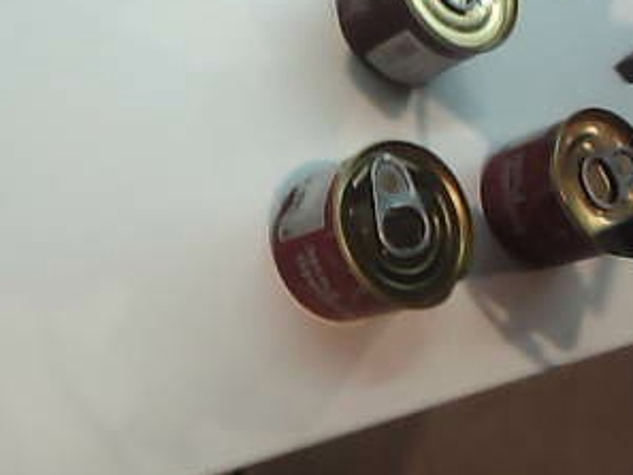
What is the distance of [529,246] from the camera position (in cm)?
36.2

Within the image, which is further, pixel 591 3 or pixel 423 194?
pixel 591 3

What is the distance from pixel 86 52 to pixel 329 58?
9.2cm

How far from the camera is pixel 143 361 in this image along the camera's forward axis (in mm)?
280

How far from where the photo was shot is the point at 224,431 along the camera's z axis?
0.951 ft

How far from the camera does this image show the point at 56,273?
271mm

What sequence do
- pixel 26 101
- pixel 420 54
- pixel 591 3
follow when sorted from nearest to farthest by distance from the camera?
1. pixel 26 101
2. pixel 420 54
3. pixel 591 3

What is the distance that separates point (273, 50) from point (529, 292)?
5.31 inches

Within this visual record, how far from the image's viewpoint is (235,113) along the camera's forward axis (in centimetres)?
31.7

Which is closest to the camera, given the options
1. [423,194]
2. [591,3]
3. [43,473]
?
[43,473]

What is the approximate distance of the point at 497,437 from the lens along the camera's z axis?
1.322m

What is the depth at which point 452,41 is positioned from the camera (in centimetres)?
32.8

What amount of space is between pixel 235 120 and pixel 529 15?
0.515 ft

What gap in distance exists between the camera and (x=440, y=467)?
125.7 cm

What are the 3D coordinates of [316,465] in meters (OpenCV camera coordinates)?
(-0.001, 0.270, 1.150)

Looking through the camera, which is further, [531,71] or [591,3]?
[591,3]

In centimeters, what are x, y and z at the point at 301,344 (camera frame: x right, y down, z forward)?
(-0.5, 3.4, 31.2)

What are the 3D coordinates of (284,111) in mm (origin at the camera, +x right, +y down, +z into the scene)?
(-11, -43, 328)

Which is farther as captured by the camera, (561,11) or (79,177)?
(561,11)

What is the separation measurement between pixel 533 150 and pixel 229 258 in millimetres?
121

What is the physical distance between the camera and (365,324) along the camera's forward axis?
328 millimetres
